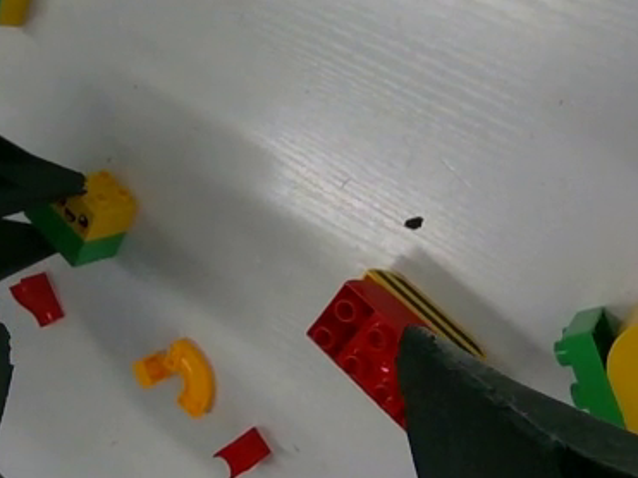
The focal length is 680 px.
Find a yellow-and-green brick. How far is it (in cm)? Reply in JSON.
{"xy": [85, 215], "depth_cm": 35.4}
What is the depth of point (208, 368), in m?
0.366
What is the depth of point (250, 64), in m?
0.312
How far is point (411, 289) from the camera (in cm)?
28.7
